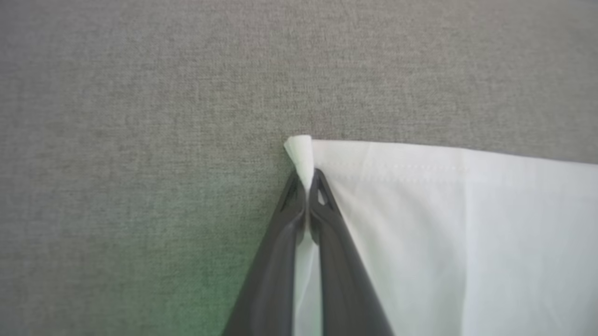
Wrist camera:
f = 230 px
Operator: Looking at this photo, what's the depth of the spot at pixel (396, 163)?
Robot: Depth: 10.1 centimeters.
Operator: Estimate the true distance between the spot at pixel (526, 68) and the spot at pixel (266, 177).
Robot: 14.3 centimeters or so.
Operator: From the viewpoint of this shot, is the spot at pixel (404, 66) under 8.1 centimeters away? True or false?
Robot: False.
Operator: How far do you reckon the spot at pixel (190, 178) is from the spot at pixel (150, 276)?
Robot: About 4.1 centimeters apart.
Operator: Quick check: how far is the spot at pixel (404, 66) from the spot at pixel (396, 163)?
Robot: roughly 4.7 centimeters
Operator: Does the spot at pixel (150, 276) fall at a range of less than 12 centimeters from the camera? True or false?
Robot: True.
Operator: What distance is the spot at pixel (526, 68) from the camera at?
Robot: It's about 11.3 centimeters away.
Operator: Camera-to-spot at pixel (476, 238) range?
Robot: Somewhere near 10.0 centimeters.
